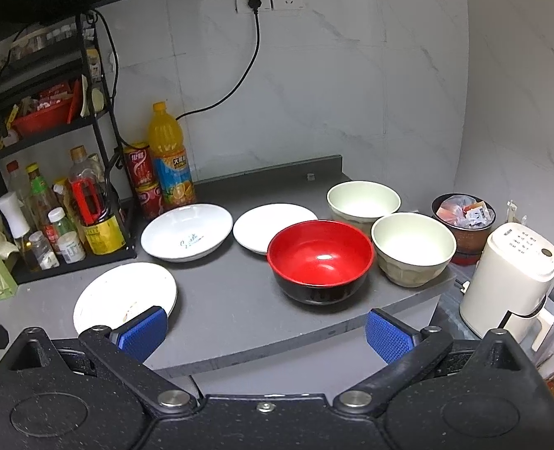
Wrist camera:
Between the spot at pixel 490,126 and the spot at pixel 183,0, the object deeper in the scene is the spot at pixel 490,126.
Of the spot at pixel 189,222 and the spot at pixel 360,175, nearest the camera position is the spot at pixel 189,222.
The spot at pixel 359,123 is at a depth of 84.3 cm.
